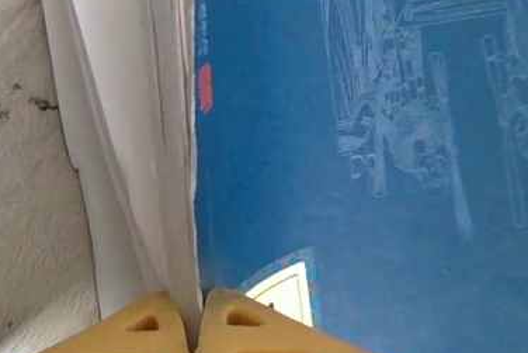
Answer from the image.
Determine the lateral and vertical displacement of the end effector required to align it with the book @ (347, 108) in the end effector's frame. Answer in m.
0.035 meters to the right, 0.020 meters up.
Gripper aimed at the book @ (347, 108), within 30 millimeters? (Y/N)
N.
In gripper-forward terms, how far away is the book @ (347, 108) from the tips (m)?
Approx. 0.042 meters.
